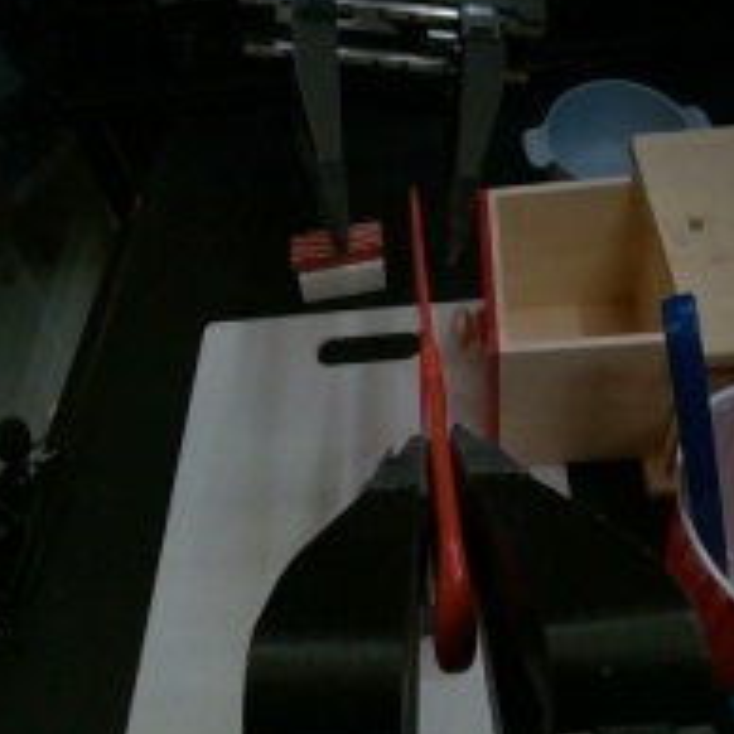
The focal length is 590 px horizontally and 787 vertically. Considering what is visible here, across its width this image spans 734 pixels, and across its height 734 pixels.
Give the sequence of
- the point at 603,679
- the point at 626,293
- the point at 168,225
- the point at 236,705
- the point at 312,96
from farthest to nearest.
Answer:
the point at 168,225 → the point at 626,293 → the point at 236,705 → the point at 312,96 → the point at 603,679

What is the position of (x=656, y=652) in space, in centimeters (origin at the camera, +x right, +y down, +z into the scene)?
(3.5, 2.6, 6.8)

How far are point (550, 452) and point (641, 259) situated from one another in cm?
12.1

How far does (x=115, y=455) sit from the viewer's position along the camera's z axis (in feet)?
1.515

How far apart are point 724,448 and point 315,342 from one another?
1.013 ft

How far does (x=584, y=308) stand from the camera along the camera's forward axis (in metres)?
0.454

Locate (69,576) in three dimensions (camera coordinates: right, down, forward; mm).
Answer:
(-200, 107, 411)

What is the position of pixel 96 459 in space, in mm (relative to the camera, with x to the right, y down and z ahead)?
(-205, 53, 463)

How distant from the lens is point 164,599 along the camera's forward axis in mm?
393

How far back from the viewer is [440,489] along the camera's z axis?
0.117 m

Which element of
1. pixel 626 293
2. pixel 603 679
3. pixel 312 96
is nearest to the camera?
pixel 603 679

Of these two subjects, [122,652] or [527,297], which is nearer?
[122,652]

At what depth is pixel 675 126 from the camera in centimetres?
52.6

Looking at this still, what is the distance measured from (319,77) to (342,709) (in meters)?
0.221

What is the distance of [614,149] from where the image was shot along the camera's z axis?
55.5cm

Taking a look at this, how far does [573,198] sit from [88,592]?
38.6 centimetres

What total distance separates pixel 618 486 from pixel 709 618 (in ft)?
0.449

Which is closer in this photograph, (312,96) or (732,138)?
(312,96)

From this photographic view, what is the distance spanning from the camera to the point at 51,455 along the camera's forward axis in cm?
45.9

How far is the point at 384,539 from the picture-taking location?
0.094 metres

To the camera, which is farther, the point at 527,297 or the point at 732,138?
the point at 527,297

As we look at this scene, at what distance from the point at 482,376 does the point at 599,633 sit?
0.384m

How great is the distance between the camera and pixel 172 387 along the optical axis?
491mm
